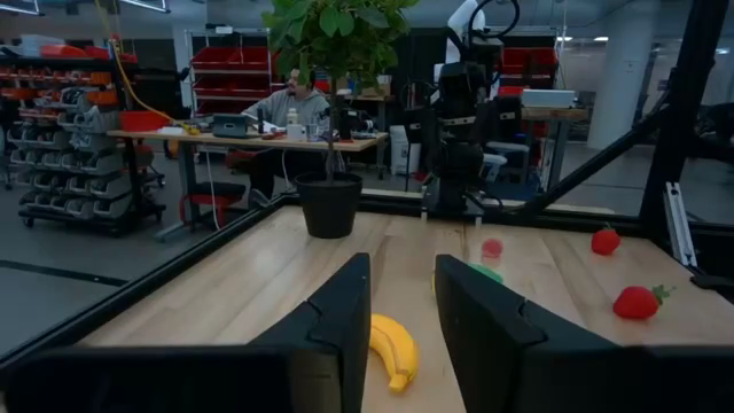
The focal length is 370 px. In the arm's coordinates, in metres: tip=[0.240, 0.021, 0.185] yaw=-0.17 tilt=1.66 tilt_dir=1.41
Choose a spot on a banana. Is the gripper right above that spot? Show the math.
Banana: at (393, 344)
Going straight down, the gripper lands: below the picture
Gap right in the picture ~ 0.022 m
Gap up in the picture ~ 0.199 m
Picture right, in the arm's axes = (cos(yaw), sin(yaw)) = (cos(-0.17), sin(-0.17)) = (0.986, -0.169)
Picture up, in the arm's axes = (-sin(yaw), cos(yaw)) = (0.169, 0.986)
Move = gap right * picture right + gap up * picture up = 0.022 * (0.986, -0.169) + 0.199 * (0.169, 0.986) = (0.055, 0.192) m
Target = tip + move = (0.240, 0.021) + (0.055, 0.192) = (0.295, 0.213) m
Length of the move = sqrt(0.055**2 + 0.192**2) = 0.200 m
Lined up (within 0.02 m)? 0.200 >= 0.02, so no
